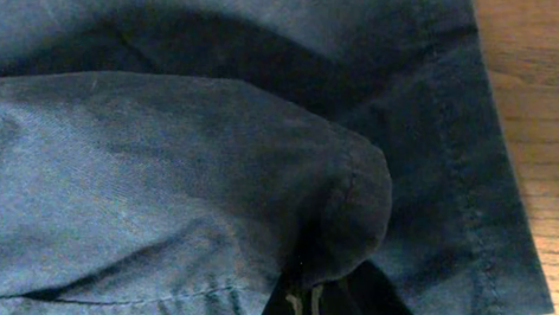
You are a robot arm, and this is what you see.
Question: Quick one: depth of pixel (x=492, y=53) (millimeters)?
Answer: 99 mm

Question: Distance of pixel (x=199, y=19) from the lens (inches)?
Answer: 4.6 in

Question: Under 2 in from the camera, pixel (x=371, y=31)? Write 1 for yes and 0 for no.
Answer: 0

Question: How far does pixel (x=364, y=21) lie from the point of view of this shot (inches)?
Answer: 4.2 in

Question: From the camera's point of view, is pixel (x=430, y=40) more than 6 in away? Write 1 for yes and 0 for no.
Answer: 0

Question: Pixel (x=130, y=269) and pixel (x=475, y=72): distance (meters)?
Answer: 0.125 m

